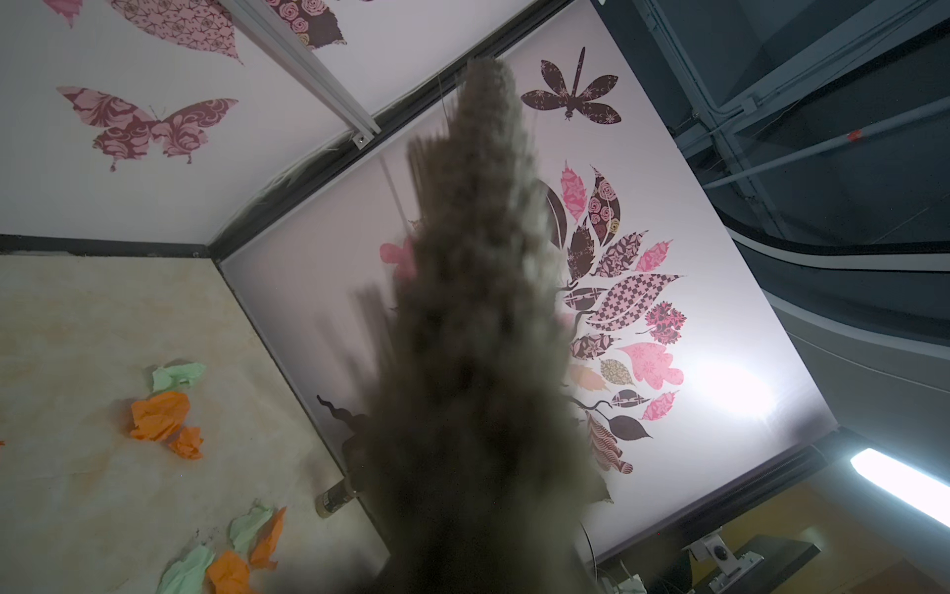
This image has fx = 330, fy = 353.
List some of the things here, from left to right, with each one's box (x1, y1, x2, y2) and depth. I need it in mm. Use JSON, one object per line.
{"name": "orange crumpled paper", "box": [130, 392, 190, 441], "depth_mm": 432}
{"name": "green crumpled paper", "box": [152, 363, 206, 392], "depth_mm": 478}
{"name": "orange crumpled paper", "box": [169, 427, 204, 460], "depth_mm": 455}
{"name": "green crumpled paper", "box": [229, 504, 275, 555], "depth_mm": 465}
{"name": "orange crumpled paper", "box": [249, 506, 286, 570], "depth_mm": 462}

